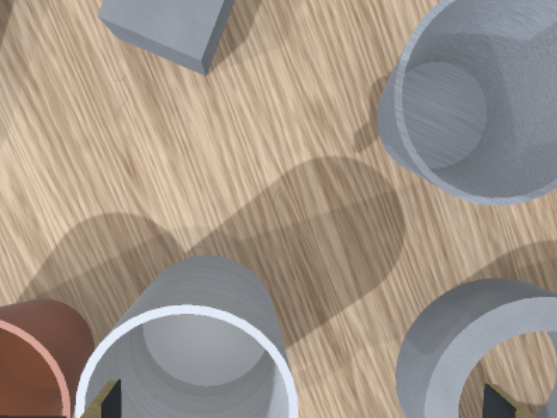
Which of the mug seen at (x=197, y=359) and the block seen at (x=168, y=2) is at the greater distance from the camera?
the mug

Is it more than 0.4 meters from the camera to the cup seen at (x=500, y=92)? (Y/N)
N

